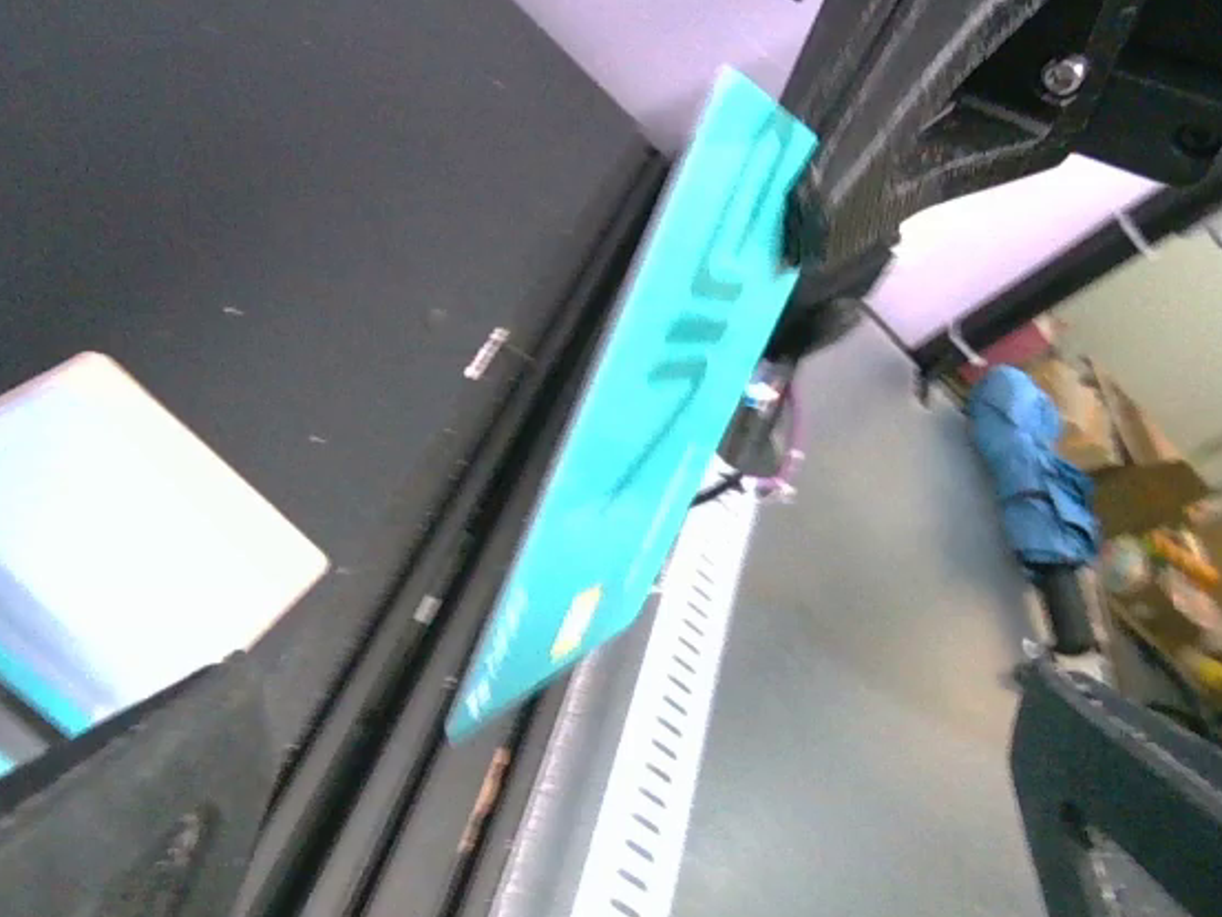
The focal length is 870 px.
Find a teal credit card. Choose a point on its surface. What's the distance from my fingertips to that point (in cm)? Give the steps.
Where the fingertips would meet: pixel (642, 713), depth: about 9.6 cm
Teal credit card: pixel (710, 283), depth: about 10.3 cm
Forward = object depth - fingertip depth = 10.3 - 9.6 = 0.7 cm
Right of the fingertips: about 0.8 cm
Down from the fingertips: about -4.8 cm
Distance = sqrt(forward^2 + right^2 + down^2) = sqrt(0.7^2 + 0.8^2 + (-4.8)^2) = 4.9 cm
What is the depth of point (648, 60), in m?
0.71
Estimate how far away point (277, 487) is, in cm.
30.8
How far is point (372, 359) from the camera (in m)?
0.37
